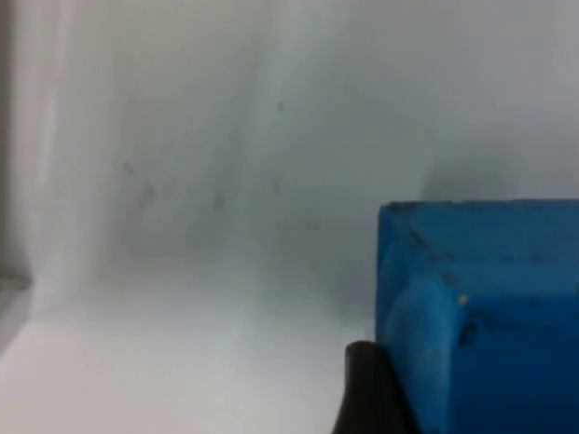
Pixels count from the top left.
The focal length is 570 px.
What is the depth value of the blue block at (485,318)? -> About 0.074 m.
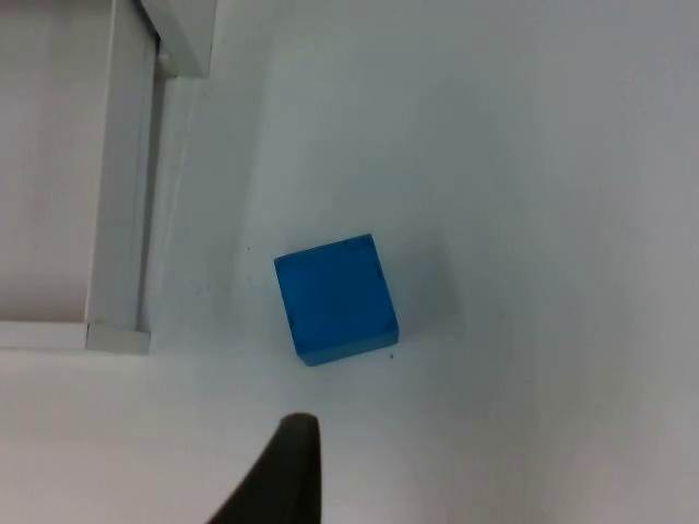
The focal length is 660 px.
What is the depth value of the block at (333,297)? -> About 0.308 m.
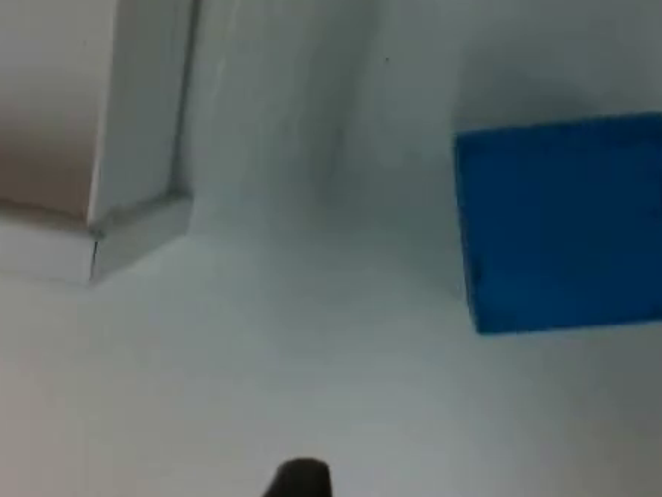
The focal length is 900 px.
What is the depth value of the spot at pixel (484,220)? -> About 0.212 m.
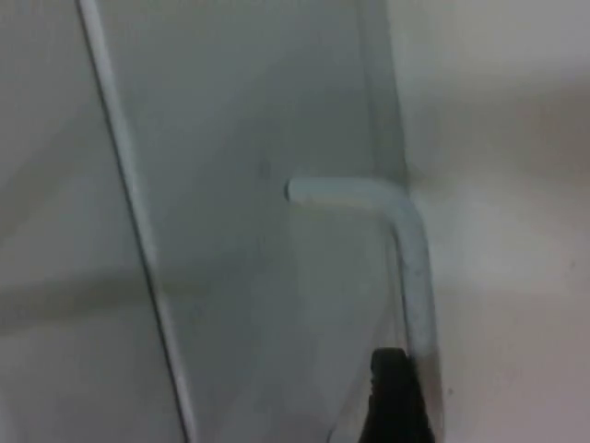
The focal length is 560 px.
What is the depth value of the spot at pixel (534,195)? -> About 0.147 m.
